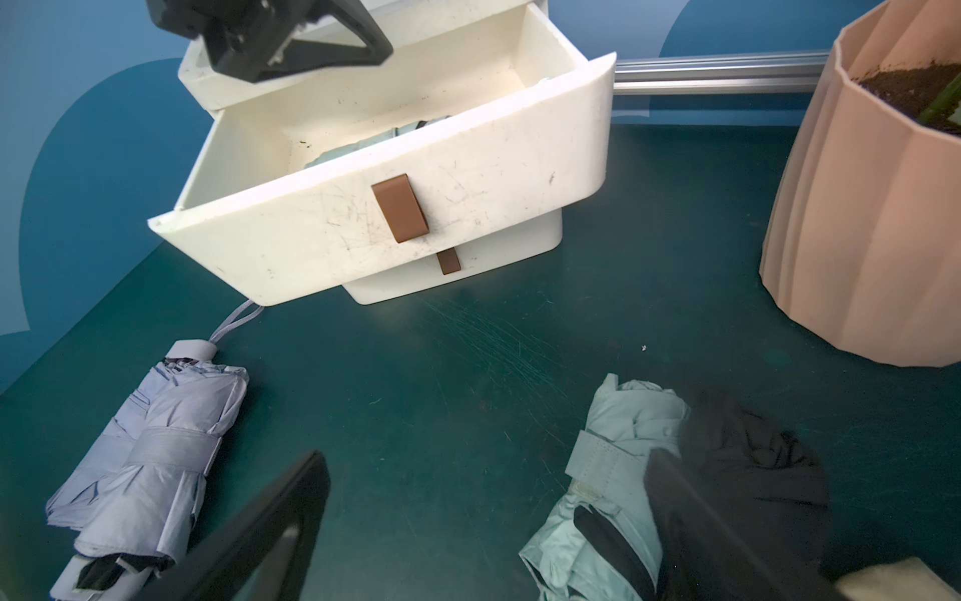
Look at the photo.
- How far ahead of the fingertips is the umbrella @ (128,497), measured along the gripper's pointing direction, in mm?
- It's 114 mm.
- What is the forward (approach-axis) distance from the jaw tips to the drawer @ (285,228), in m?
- That'd be 0.132 m.
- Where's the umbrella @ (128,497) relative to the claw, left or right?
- Left, as far as I can tell.
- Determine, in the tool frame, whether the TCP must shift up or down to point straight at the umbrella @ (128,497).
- The gripper should go down.
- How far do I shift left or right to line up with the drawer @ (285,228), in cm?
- Estimate: 11.8 cm to the left.
